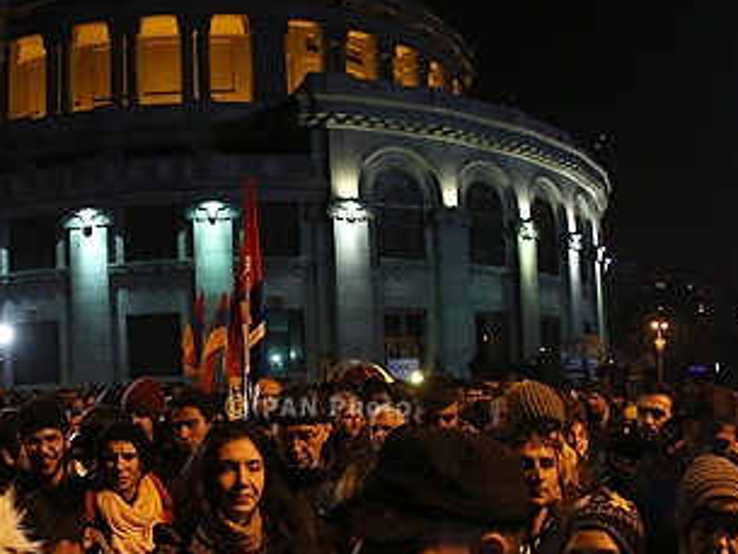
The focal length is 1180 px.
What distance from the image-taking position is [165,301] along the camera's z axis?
43.3 meters

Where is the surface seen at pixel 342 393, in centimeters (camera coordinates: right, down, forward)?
(-37, 156, 1566)

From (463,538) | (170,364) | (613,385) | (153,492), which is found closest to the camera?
(463,538)

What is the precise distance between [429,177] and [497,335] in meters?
7.14

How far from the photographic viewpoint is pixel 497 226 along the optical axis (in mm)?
50809

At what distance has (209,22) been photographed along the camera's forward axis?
184 ft

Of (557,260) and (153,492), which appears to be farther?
(557,260)

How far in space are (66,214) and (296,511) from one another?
4001 cm

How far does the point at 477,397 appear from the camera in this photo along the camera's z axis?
13355 millimetres

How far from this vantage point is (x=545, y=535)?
472cm

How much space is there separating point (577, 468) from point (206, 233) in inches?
1455

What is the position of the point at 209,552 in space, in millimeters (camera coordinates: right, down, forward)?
(-615, 1060, 4417)

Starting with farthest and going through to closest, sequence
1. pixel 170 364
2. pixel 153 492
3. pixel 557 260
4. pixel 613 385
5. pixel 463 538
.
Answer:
pixel 557 260 > pixel 170 364 > pixel 613 385 > pixel 153 492 > pixel 463 538

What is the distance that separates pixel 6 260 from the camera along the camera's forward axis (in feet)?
145

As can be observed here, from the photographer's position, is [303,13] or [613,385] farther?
[303,13]

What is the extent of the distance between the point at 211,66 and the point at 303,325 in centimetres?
1744

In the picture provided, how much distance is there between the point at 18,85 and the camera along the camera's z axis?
58.0 meters

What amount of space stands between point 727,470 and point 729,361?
7720 centimetres

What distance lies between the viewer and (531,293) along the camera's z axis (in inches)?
2011

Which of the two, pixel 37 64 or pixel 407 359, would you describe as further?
pixel 37 64

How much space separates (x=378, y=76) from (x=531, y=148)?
440 inches

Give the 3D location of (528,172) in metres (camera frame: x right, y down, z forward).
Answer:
(6.94, -4.44, 52.75)

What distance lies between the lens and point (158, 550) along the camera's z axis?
4.50 m
